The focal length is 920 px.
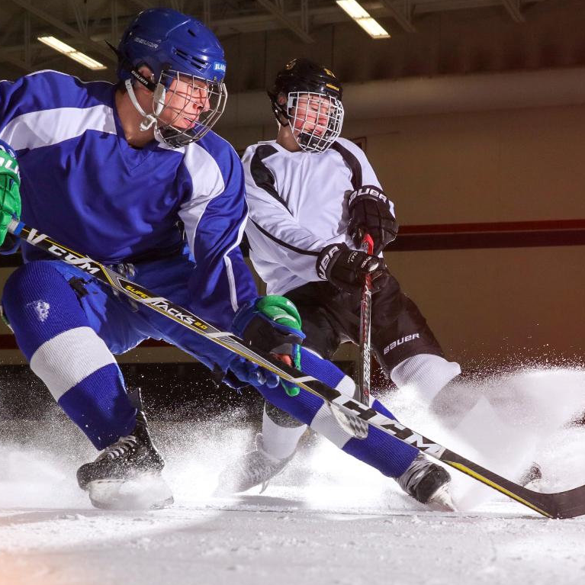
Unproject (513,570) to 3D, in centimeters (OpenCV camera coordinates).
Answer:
(24, 31, 100)

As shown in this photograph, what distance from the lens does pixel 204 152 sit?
2.28 metres

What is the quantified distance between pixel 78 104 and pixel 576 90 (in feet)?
22.8

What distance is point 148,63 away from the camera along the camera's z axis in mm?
2138

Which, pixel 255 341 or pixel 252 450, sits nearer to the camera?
pixel 255 341

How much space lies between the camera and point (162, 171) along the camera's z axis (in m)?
2.21

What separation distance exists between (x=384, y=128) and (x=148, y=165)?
755 centimetres

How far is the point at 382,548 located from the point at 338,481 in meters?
1.95

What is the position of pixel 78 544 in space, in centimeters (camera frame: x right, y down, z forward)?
(-27, 32, 117)

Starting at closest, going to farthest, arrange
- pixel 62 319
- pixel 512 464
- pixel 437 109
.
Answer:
pixel 62 319, pixel 512 464, pixel 437 109

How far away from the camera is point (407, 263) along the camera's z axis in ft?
30.7

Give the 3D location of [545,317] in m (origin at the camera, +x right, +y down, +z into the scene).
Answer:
(2.41, 0.24, 8.70)

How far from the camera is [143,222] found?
2.23 m

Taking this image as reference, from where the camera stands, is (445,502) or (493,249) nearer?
(445,502)

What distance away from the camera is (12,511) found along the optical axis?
179 centimetres

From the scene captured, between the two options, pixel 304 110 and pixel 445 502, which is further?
pixel 304 110

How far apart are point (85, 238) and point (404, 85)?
7.08m

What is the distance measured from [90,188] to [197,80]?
0.36 m

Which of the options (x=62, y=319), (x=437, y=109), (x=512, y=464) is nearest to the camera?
(x=62, y=319)

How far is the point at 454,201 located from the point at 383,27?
188cm

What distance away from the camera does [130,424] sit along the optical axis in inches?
74.7

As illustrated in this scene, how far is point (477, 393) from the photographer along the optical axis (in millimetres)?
3846

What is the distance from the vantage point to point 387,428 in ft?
6.46
